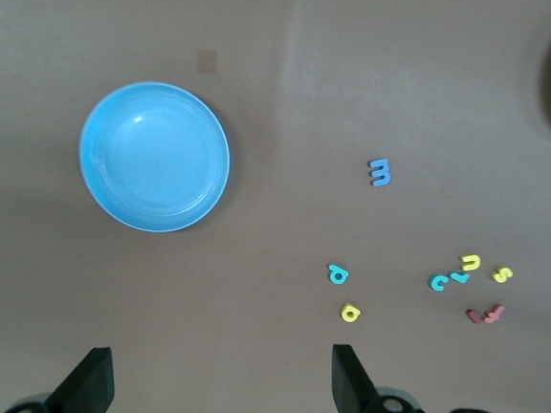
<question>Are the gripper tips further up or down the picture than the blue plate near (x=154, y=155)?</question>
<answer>down</answer>
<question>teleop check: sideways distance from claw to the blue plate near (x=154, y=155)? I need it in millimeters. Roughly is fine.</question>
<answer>119 left</answer>
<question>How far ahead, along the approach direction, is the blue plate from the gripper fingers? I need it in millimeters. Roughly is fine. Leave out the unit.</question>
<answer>355</answer>
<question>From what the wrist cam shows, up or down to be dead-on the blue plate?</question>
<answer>up</answer>
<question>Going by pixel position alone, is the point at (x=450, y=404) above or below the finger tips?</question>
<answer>below</answer>
